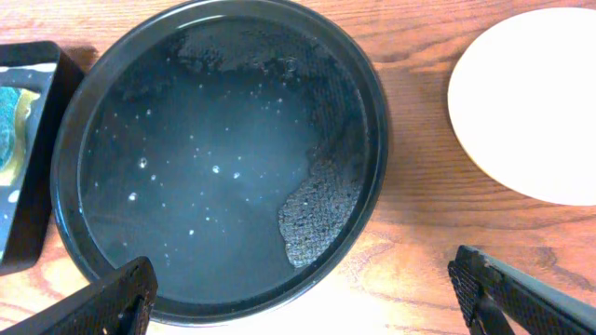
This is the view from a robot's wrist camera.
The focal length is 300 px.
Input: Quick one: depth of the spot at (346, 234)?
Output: The camera is separated from the spot at (346, 234) by 27.8 cm.
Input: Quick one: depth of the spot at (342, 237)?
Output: The camera is separated from the spot at (342, 237) by 27.7 cm.
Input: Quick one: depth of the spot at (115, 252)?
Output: The camera is separated from the spot at (115, 252) by 30.4 cm.
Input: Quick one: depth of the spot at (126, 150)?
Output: The camera is separated from the spot at (126, 150) by 33.5 cm.
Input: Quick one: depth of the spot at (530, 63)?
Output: The camera is separated from the spot at (530, 63) by 29.8 cm.
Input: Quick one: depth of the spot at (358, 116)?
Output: The camera is separated from the spot at (358, 116) by 31.0 cm.
